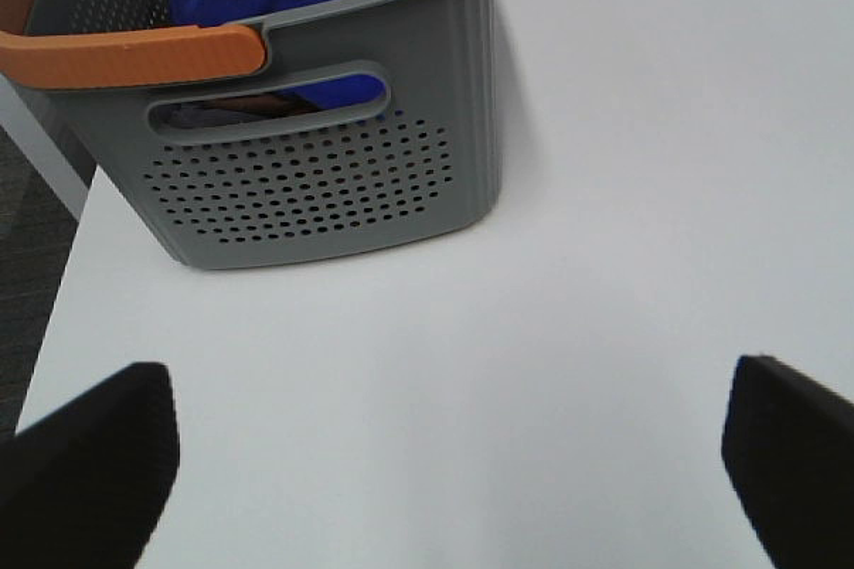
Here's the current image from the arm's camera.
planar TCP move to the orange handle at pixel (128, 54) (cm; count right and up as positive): -13.9, +3.3
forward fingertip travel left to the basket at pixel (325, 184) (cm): 28.2
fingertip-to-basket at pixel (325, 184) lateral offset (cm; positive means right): -6.8
